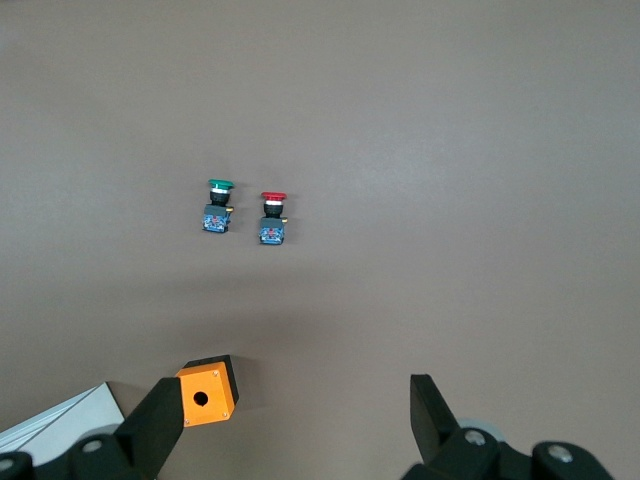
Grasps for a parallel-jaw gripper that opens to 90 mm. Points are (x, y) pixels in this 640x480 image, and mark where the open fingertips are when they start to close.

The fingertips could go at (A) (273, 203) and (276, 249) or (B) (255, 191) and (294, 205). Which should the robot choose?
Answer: B

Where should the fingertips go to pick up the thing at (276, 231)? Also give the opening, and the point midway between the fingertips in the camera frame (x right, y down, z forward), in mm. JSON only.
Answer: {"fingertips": [[257, 216], [293, 220]], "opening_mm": 57, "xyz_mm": [-73, -36, 601]}

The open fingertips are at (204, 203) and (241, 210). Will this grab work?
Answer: Yes

